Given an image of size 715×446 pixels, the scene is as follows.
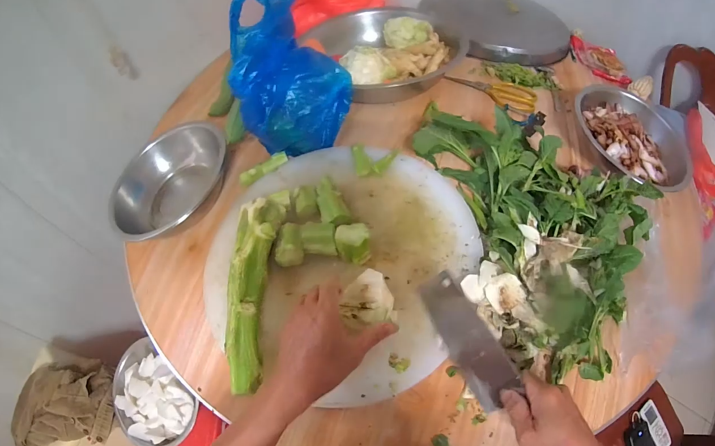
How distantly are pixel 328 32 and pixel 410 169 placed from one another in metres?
0.403

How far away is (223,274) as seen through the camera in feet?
1.637

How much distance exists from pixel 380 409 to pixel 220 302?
27.7 centimetres

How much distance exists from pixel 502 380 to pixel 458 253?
19.0 centimetres

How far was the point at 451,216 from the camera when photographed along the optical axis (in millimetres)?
509

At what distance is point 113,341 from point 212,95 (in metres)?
0.739

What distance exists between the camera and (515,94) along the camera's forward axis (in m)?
0.666

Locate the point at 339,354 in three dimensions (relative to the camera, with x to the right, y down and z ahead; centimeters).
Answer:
(-1.7, 12.7, 31.9)

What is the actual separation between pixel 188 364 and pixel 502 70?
86.6 cm

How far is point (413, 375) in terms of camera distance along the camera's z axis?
39.2cm

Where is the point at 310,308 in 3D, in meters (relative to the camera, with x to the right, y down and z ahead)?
(-0.050, 0.090, 0.360)

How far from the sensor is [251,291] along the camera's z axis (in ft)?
1.452

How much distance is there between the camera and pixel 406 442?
15.05 inches

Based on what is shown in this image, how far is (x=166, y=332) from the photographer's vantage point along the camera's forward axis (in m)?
0.500

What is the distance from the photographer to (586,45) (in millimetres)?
736

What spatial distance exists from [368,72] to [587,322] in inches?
22.77

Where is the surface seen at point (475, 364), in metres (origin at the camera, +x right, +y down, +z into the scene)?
(0.138, 0.159, 0.361)

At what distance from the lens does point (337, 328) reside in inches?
13.38

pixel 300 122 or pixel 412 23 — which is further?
pixel 412 23

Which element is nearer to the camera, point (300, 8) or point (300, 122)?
point (300, 122)

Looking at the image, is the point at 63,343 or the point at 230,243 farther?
the point at 63,343
